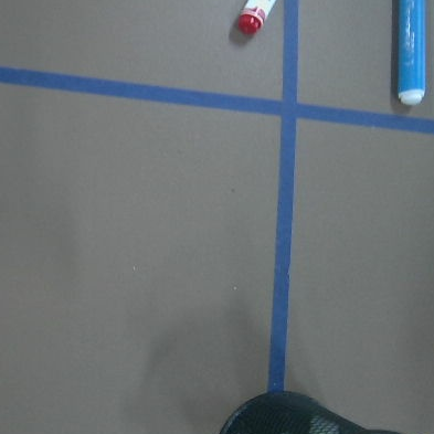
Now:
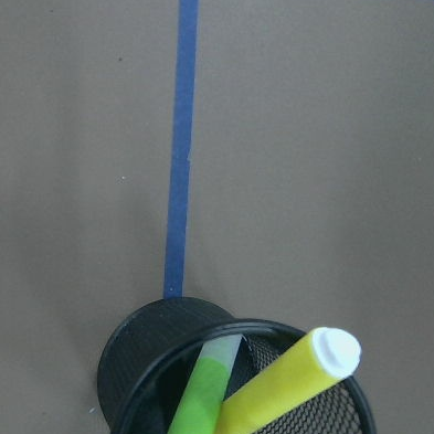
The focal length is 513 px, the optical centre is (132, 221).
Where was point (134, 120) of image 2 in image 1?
[244, 241]
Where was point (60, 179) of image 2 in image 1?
[184, 289]
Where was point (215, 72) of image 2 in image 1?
[310, 201]
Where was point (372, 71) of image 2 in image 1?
out of view
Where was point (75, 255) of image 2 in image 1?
[195, 354]
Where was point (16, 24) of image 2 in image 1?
[151, 162]
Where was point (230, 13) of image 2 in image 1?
[321, 153]
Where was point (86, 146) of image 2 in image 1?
[205, 262]
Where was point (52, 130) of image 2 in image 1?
[178, 249]
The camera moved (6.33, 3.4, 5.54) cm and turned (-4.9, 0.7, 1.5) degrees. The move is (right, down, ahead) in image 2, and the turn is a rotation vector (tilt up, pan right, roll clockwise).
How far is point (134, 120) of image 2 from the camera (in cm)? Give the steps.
In image 1: (244, 241)
Lens distortion: small
Corrected for the turn = (244, 241) rotated by (4.9, -0.7, -1.5) degrees = (237, 194)
Shift in x = 237 − 134 = 103 px
Pixels from centre = 237 − 132 = 105 px
Depth = (focal length × move right − pixels from centre × move ahead) ÷ shift = (513 × 6.33 − 105 × 5.54) ÷ 103 = (3247.29 − 581.7) ÷ 103 = 2665.59 ÷ 103 = 25.9 cm
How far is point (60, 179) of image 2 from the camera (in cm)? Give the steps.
In image 1: (184, 289)
Lens distortion: small
Corrected for the turn = (184, 289) rotated by (4.9, -0.7, -1.5) degrees = (178, 243)
Shift in x = 178 − 60 = 118 px
Pixels from centre = 178 − 132 = 46 px
Depth = (focal length × move right − pixels from centre × move ahead) ÷ shift = (513 × 6.33 − 46 × 5.54) ÷ 118 = (3247.29 − 254.84) ÷ 118 = 2992.45 ÷ 118 = 25.4 cm
